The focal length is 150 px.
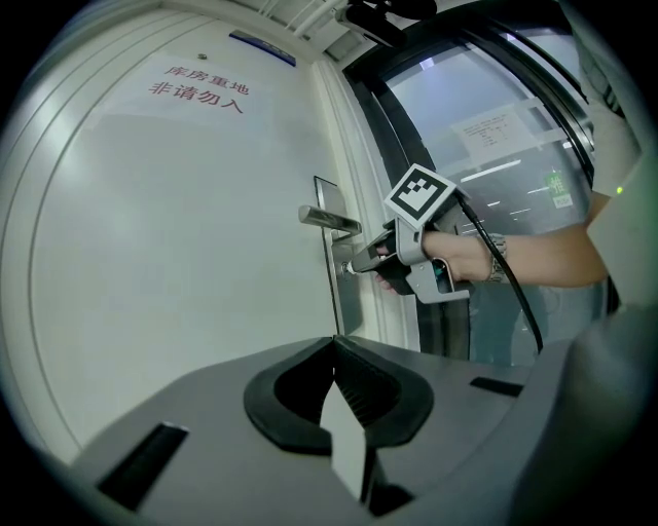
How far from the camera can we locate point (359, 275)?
0.324 metres

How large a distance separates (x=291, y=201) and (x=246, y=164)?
9.4 cm

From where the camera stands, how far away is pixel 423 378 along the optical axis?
5.2 centimetres

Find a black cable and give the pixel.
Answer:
[518, 293]

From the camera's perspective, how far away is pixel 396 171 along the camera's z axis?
0.590 metres

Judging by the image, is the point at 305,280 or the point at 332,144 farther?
the point at 332,144

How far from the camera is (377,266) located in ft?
0.744

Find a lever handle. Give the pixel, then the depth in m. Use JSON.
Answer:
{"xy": [328, 217], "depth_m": 0.203}

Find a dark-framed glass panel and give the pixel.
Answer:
[504, 133]

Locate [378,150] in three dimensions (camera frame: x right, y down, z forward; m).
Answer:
(0.217, -0.497, 0.592)

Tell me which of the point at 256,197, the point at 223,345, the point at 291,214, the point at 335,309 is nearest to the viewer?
the point at 223,345

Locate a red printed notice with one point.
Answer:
[196, 89]

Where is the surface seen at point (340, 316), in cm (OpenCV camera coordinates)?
(1.9, 10.1, 27.3)

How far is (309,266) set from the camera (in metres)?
0.254

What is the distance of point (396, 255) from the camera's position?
19.5cm

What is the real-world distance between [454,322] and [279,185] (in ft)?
2.477

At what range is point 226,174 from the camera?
17.7 cm

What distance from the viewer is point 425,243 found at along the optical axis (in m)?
0.158

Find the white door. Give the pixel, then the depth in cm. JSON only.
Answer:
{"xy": [185, 236], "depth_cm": 13.7}

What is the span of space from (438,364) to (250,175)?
29.1 cm

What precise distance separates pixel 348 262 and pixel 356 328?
0.134 meters

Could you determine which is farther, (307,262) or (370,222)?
(370,222)
